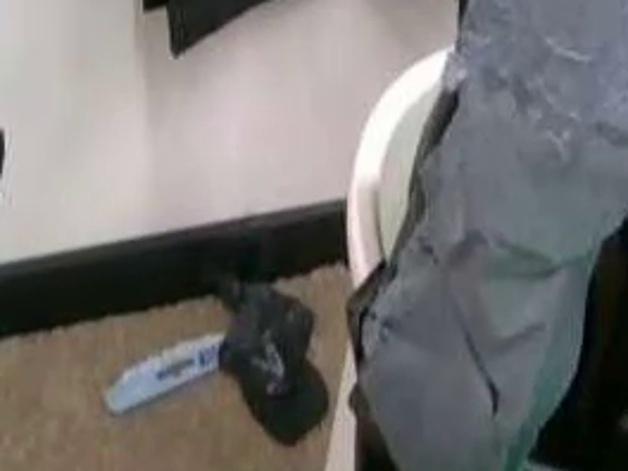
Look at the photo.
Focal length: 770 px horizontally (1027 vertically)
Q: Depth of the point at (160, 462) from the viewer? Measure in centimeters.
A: ~52.3 centimeters
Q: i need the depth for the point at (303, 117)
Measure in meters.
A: ~0.574 meters
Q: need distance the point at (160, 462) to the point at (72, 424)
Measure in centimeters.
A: ~6.3 centimeters
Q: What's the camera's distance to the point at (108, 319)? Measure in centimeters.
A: ~57.7 centimeters
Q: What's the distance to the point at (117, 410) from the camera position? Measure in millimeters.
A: ~534 millimeters
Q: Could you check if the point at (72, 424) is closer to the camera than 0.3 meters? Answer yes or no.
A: no
